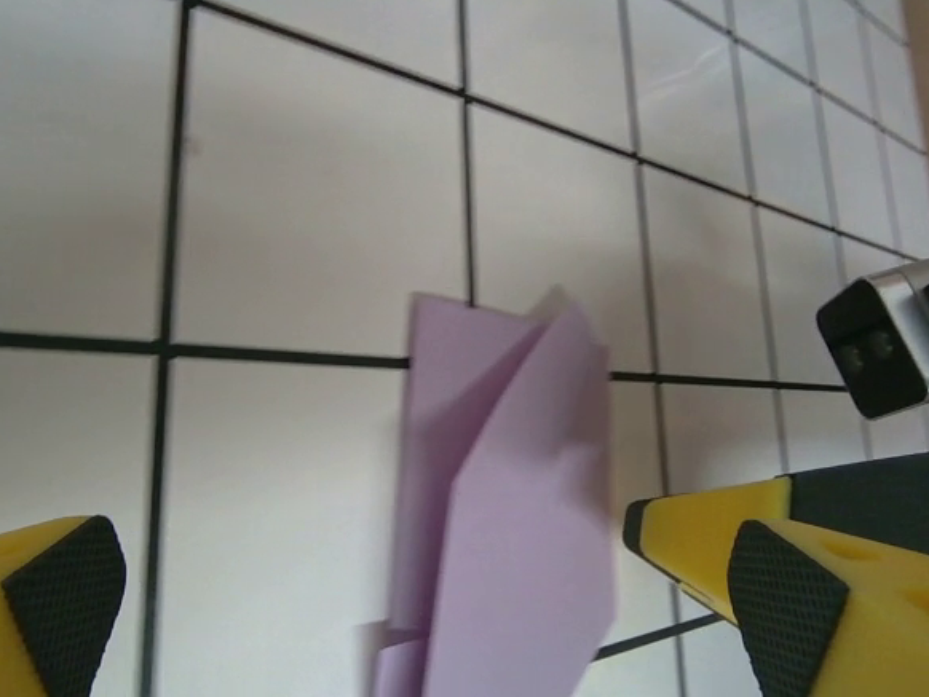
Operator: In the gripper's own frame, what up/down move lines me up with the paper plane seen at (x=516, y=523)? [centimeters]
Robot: down by 8.4
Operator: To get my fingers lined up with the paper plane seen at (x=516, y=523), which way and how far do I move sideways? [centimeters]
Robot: right by 3.2
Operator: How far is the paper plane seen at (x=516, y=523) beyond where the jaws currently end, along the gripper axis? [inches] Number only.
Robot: 3.6
